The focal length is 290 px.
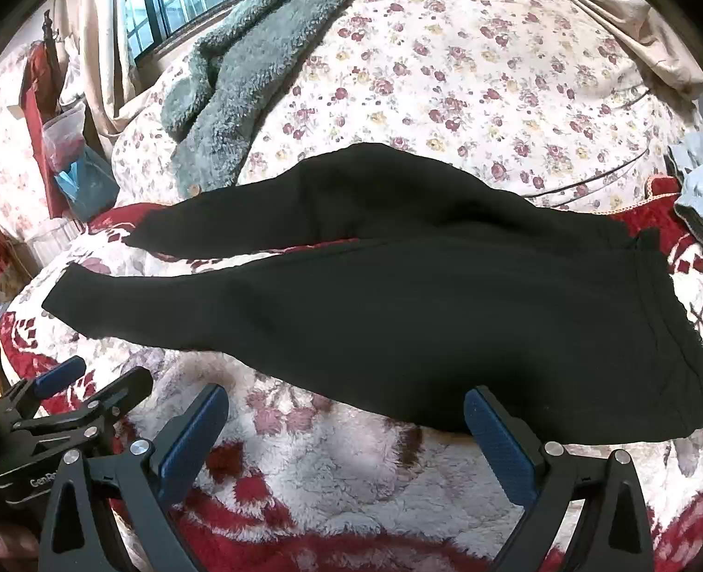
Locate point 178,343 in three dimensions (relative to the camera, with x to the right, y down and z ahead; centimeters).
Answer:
(-17.1, 5.5, 24.0)

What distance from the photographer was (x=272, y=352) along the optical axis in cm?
21.1

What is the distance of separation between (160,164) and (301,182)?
44.4 centimetres

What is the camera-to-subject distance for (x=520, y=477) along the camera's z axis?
0.059 m

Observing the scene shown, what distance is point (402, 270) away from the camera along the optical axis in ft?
0.812

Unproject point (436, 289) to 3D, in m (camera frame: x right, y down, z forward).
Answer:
(0.068, 0.003, 0.220)

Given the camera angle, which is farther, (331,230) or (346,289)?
(331,230)

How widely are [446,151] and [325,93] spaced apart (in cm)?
23.2

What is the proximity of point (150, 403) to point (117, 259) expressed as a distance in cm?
40.6

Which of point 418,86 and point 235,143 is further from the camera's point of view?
point 235,143

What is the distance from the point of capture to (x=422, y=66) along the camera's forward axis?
0.355 meters

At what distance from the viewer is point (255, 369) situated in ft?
0.692

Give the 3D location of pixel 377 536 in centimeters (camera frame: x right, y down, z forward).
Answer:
(1.5, 13.5, 11.0)

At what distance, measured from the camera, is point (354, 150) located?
353mm

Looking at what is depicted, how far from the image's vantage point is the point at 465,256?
0.808ft

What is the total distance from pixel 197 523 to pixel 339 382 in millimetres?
148

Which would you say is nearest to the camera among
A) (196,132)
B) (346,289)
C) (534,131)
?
(346,289)

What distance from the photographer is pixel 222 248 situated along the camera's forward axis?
1.466 feet

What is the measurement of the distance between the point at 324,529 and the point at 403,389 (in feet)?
0.332

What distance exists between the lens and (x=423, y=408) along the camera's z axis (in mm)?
160

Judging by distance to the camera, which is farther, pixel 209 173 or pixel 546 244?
pixel 209 173

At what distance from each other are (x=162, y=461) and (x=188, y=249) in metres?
0.499

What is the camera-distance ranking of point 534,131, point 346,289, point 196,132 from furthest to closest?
1. point 196,132
2. point 534,131
3. point 346,289
